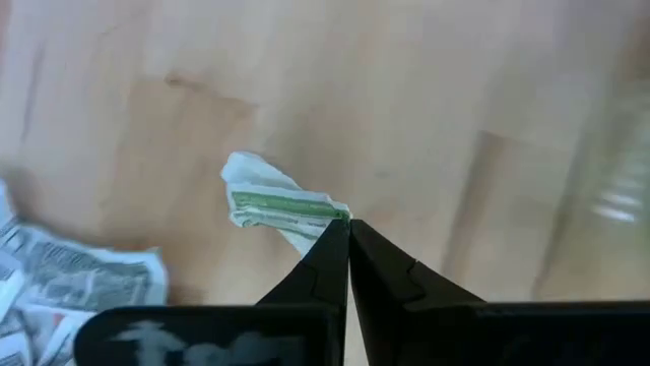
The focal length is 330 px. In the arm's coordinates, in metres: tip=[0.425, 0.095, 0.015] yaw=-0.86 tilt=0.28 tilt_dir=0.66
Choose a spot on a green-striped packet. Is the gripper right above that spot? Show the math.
Green-striped packet: pixel (275, 207)
Spot straight below the gripper: (348, 223)
Error right in the picture ≈ -0.028 m
Error up in the picture ≈ 0.007 m
Picture right, in the arm's axes = (cos(yaw), sin(yaw)) = (cos(-0.86), sin(-0.86)) = (0.652, -0.758)
Picture up, in the arm's axes = (-sin(yaw), cos(yaw)) = (0.758, 0.652)
Move = error right · picture right + error up · picture up = -0.028 · (0.652, -0.758) + 0.007 · (0.758, 0.652) = (-0.013, 0.026) m
New position = tip + move = (0.425, 0.095) + (-0.013, 0.026) = (0.412, 0.121) m
Length of the move = √((-0.013)² + 0.026²) = 0.029 m
Lined up (within 0.02 m)? 0.029 ≥ 0.02, so no
